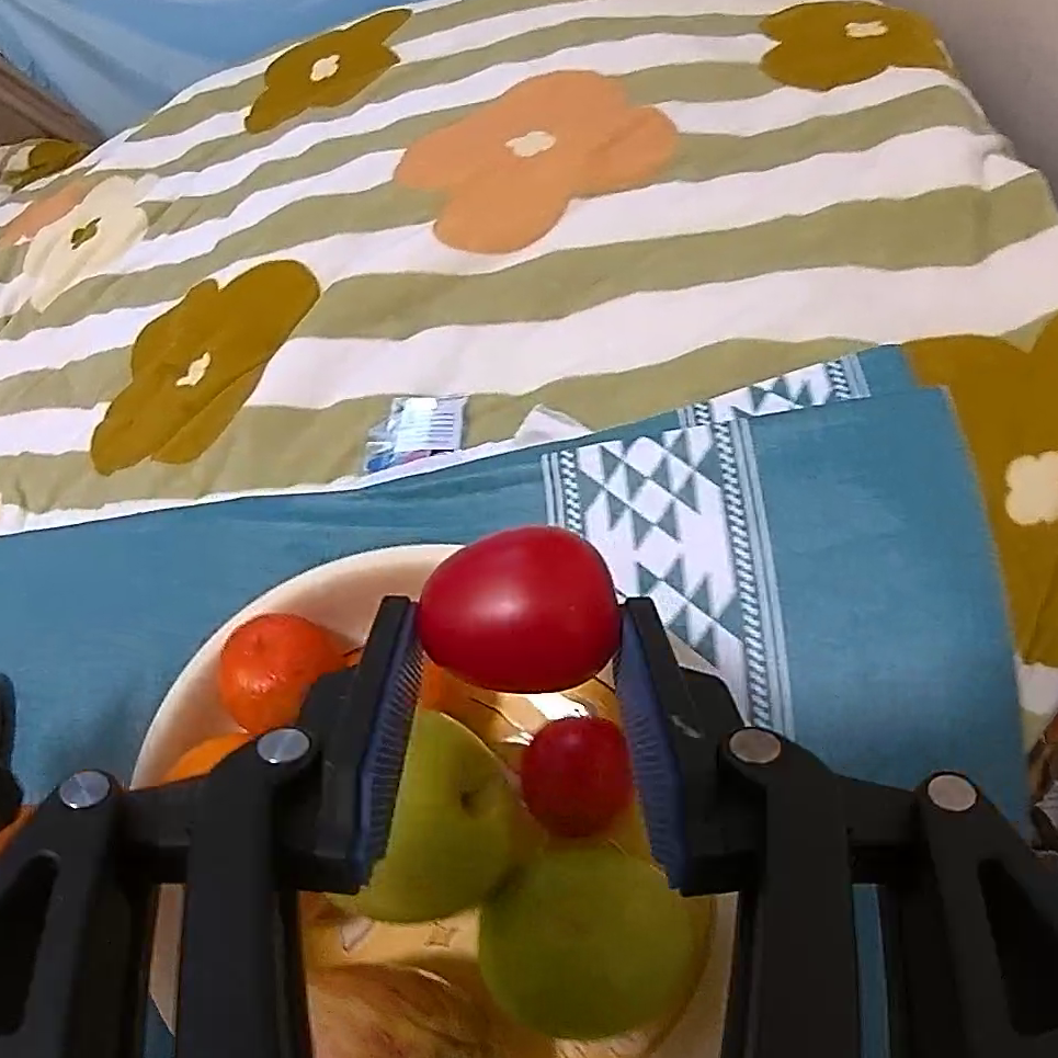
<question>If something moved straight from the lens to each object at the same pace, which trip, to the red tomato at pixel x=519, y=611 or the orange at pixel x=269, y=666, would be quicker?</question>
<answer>The red tomato.</answer>
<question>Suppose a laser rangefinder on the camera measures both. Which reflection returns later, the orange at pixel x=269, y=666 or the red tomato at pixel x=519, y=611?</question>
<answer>The orange.</answer>
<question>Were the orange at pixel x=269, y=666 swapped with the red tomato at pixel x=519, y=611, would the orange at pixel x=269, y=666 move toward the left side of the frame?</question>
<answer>No.</answer>
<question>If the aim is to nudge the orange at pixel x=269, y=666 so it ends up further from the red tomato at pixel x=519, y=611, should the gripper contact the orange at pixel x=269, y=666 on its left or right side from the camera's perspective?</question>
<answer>Right.</answer>
